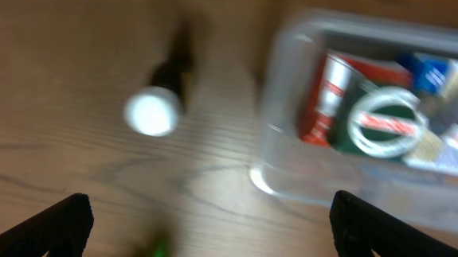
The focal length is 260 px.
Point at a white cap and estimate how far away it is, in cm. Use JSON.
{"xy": [152, 107], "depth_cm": 16.7}
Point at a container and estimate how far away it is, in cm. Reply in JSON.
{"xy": [301, 170], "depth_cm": 29.6}
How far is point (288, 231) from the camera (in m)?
0.326
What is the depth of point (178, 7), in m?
0.249
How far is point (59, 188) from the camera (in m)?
0.333
